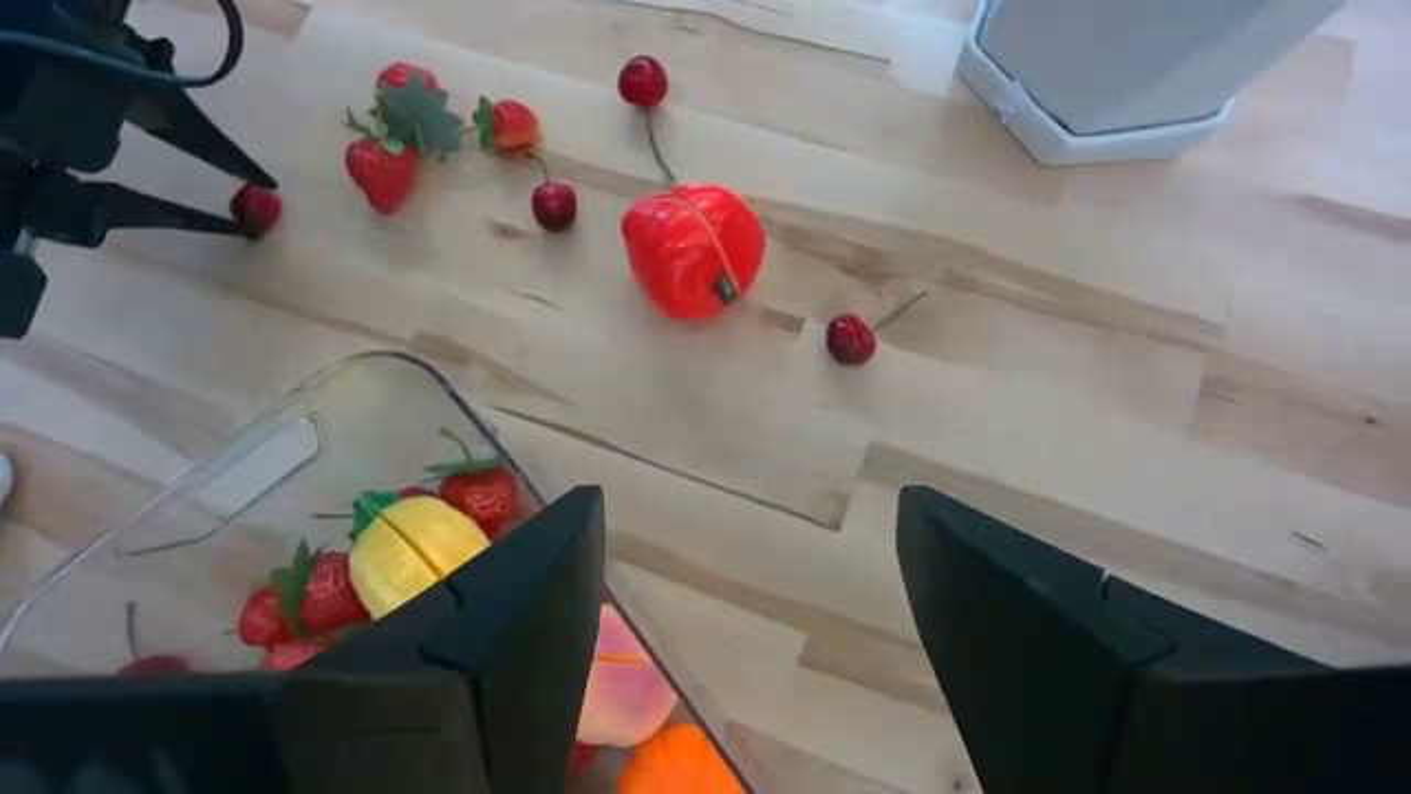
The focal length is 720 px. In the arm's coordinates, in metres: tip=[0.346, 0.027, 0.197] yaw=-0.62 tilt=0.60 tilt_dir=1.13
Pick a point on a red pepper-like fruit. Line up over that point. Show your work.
Red pepper-like fruit: pixel (693, 250)
Spot straight below the gripper: (787, 542)
Offset right in the image ≈ -0.035 m
Offset up in the image ≈ 0.116 m
Image right, in the arm's axes = (cos(yaw), sin(yaw)) = (cos(-0.62), sin(-0.62)) = (0.814, -0.581)
Image up, in the arm's axes = (-sin(yaw), cos(yaw)) = (0.581, 0.814)
Move = offset right × image right + offset up × image up = -0.035 × (0.814, -0.581) + 0.116 × (0.581, 0.814) = (0.039, 0.115) m
Target = tip + move = (0.346, 0.027) + (0.039, 0.115) = (0.385, 0.142) m
Length of the move = √(0.039² + 0.115²) = 0.121 m
Lined up before the move (within 0.02 m)? 0.121 ≥ 0.02, so no
